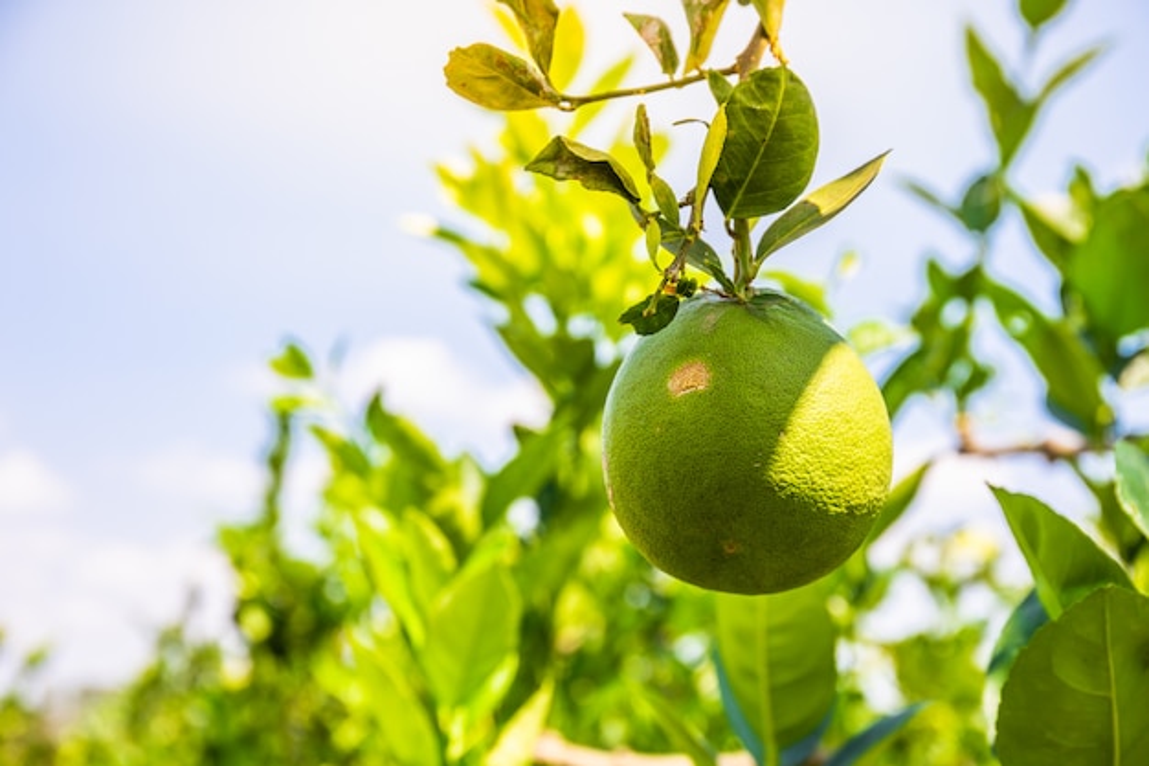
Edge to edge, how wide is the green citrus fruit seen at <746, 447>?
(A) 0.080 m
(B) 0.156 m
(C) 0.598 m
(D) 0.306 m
A
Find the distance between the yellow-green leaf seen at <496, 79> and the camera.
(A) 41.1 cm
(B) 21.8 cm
A
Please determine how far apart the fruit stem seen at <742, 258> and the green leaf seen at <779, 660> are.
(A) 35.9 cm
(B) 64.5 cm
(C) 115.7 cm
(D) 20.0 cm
D
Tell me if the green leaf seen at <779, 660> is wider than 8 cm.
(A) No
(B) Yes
A
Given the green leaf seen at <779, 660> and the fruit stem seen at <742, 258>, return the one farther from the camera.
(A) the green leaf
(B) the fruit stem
A
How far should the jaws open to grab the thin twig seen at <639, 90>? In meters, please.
0.002 m
